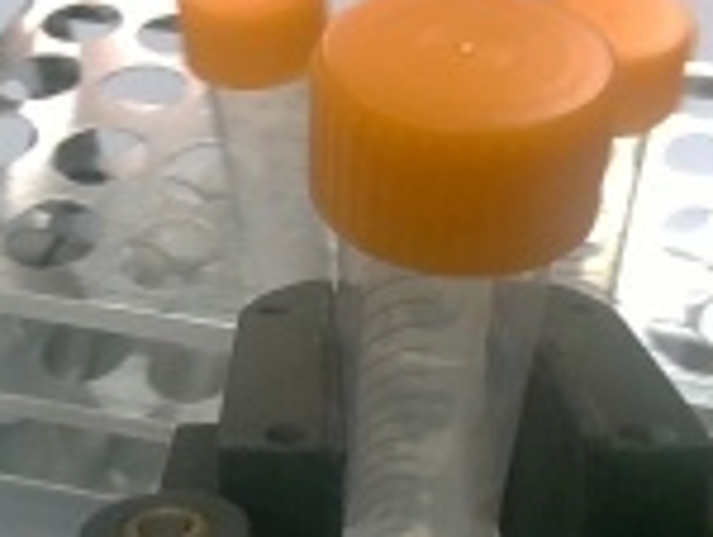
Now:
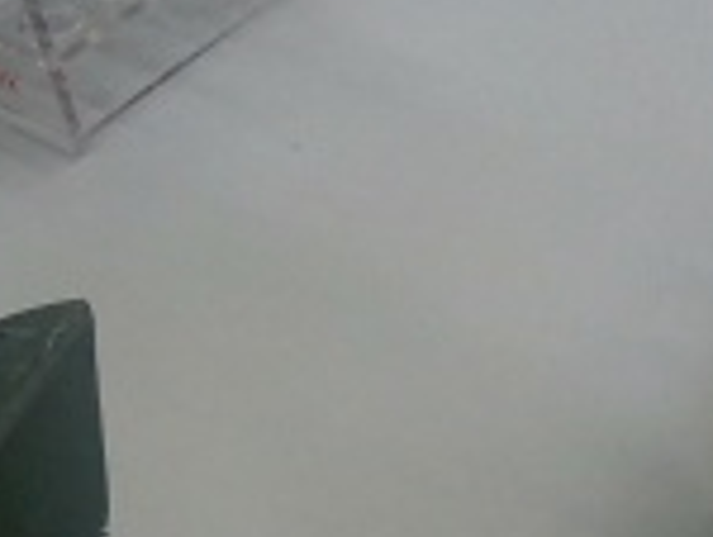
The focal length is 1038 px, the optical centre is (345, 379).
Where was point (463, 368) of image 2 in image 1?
out of view
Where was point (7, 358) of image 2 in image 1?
on the gripper
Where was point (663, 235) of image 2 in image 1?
out of view
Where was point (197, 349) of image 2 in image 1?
out of view
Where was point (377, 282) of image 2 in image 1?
out of view
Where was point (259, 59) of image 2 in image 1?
out of view
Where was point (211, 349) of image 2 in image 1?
out of view
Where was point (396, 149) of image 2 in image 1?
out of view
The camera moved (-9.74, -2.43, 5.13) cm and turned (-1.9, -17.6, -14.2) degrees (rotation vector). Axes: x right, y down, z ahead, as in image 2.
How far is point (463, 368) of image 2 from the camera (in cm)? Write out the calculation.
In image 1: out of view, so can't triangulate
Estimated depth ≈ 24.1 cm
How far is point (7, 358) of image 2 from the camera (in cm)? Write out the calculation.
In image 1: it moves with the camera, so can't triangulate
Estimated depth ≈ 9.0 cm
